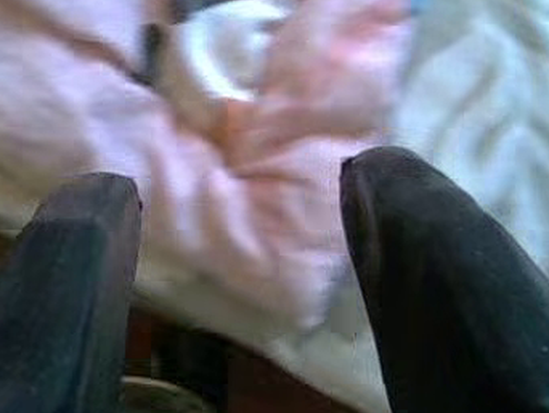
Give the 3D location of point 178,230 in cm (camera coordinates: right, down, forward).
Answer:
(-3.7, 0.9, 24.3)

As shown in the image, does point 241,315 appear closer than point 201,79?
No

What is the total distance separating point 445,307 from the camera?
68mm

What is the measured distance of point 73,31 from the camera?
199 millimetres

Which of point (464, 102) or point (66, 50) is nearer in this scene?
point (66, 50)

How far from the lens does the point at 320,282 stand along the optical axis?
0.242 m

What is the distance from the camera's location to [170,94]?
8.93 inches

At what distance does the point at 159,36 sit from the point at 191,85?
2.1 centimetres

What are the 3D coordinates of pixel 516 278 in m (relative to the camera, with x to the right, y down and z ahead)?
(0.023, 0.007, 0.065)

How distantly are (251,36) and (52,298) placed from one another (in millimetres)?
180

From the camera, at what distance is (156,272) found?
27.3 centimetres

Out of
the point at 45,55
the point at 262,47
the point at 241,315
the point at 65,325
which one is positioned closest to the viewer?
the point at 65,325

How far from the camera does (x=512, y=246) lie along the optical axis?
7.1 cm

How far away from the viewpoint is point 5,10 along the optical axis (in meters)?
0.187

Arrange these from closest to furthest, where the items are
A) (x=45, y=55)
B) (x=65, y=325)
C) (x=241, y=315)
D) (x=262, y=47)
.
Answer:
(x=65, y=325)
(x=45, y=55)
(x=262, y=47)
(x=241, y=315)

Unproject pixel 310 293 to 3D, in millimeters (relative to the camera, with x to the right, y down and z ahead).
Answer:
(13, 32, 243)

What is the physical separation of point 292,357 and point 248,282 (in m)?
0.054

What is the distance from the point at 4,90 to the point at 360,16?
124 mm

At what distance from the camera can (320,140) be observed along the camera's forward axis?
22.9 centimetres

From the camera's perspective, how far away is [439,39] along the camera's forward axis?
0.814 ft

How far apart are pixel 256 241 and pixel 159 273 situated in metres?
0.057
